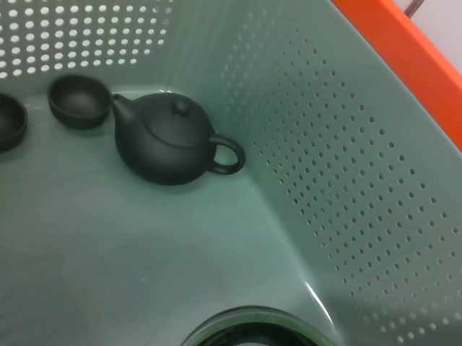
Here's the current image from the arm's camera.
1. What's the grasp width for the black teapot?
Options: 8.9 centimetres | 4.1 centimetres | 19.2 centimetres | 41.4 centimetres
8.9 centimetres
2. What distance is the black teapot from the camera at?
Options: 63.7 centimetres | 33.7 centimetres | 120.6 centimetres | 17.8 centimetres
33.7 centimetres
